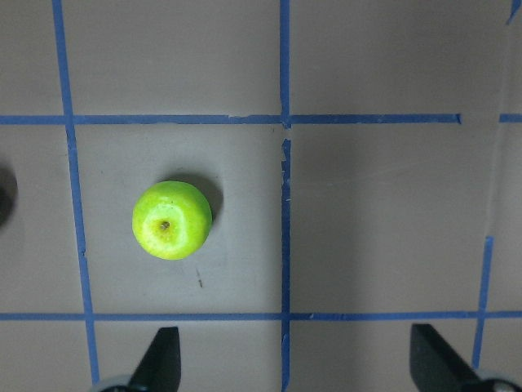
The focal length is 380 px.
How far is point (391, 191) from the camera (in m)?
0.432
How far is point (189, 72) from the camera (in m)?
0.405
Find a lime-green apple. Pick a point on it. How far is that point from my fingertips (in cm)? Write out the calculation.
Where the fingertips would meet: pixel (292, 333), depth ≈ 16.0 cm
Lime-green apple: pixel (171, 214), depth ≈ 37.5 cm
Forward = object depth − fingertip depth = 37.5 − 16.0 = 21.5 cm
Right of the fingertips ≈ -10.3 cm
Down from the fingertips ≈ -4.1 cm
Total distance = √(forward² + right² + down²) = √(21.5² + (-10.3)² + (-4.1)²) = 24.2 cm
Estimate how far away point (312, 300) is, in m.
0.460
